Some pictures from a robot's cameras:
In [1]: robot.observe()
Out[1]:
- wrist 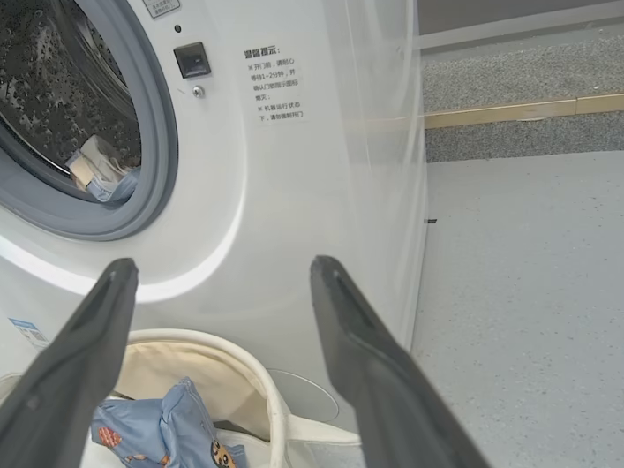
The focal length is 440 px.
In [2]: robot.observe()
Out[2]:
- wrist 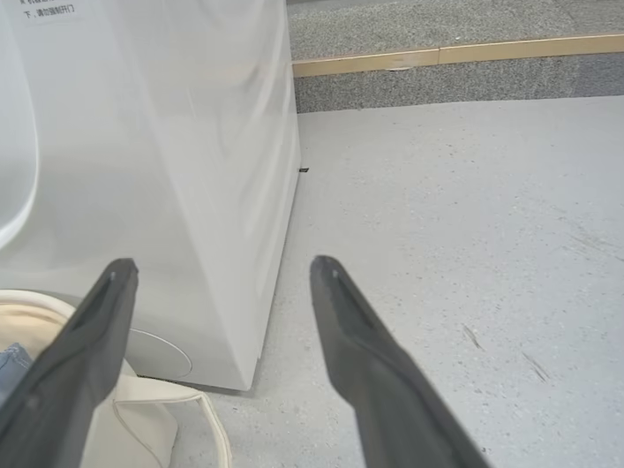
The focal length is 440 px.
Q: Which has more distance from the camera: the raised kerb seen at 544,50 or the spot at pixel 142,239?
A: the raised kerb seen at 544,50
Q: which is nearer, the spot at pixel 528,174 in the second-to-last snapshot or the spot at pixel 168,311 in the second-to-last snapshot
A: the spot at pixel 168,311 in the second-to-last snapshot
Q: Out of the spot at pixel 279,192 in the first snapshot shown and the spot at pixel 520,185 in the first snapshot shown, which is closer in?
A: the spot at pixel 279,192 in the first snapshot shown
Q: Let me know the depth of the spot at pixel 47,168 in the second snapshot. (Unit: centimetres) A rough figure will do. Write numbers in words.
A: twenty-seven centimetres
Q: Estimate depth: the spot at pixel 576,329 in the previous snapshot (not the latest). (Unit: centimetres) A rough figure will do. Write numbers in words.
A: sixty-five centimetres
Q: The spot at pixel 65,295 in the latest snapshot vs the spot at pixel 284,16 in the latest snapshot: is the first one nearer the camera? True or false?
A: true
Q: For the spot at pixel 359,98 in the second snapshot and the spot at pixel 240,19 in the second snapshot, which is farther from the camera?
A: the spot at pixel 359,98 in the second snapshot
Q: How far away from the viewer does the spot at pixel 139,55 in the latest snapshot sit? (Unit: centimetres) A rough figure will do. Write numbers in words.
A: twenty-two centimetres
